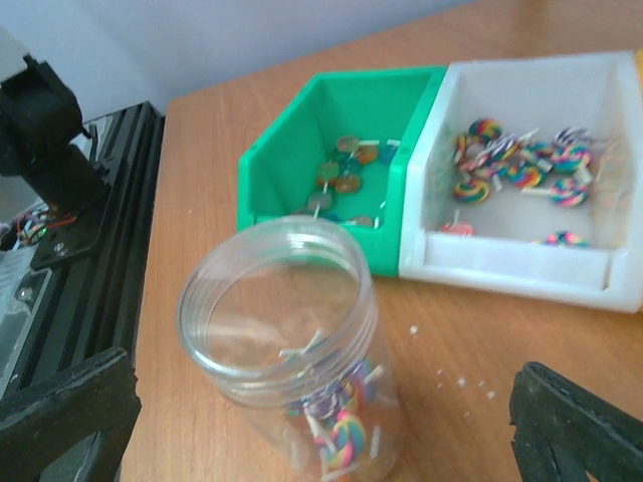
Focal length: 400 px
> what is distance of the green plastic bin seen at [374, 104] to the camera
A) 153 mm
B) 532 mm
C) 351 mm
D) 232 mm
C) 351 mm
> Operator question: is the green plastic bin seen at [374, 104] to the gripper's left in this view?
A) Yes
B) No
B) No
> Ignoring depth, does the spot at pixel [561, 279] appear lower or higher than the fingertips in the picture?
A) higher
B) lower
A) higher
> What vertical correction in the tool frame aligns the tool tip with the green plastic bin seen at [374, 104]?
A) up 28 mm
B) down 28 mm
A) up 28 mm
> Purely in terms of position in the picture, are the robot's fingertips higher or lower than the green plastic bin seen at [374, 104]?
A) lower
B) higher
A) lower
